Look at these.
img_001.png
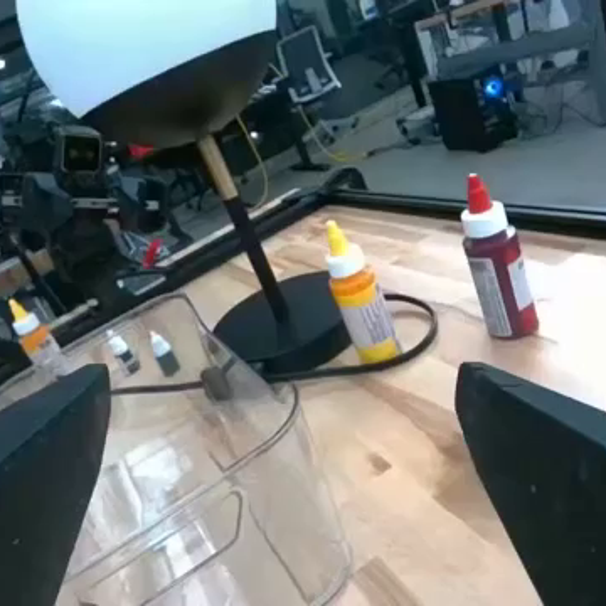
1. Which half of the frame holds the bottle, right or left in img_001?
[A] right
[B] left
[A]
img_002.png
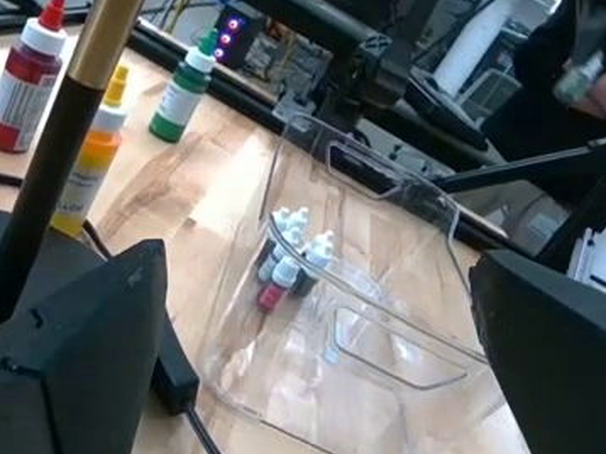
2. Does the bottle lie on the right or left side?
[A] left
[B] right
[A]
